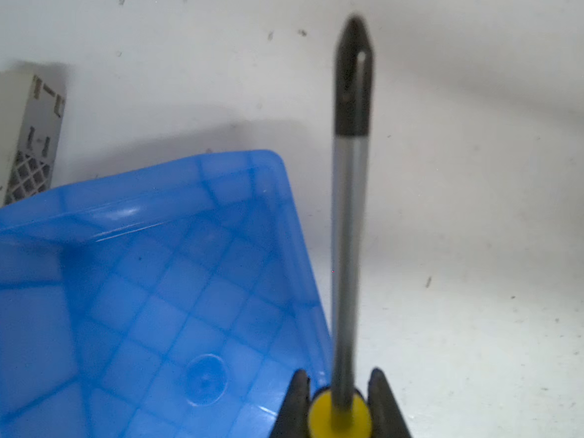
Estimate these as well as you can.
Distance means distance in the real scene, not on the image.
The estimated distance from the spot at x=322, y=47 to the spot at x=120, y=216 is 17.1 centimeters.
The camera depth at the spot at x=120, y=216 is 18.2 centimeters.
Given the spot at x=228, y=308 and the spot at x=322, y=47, the farther one from the lens is the spot at x=322, y=47.
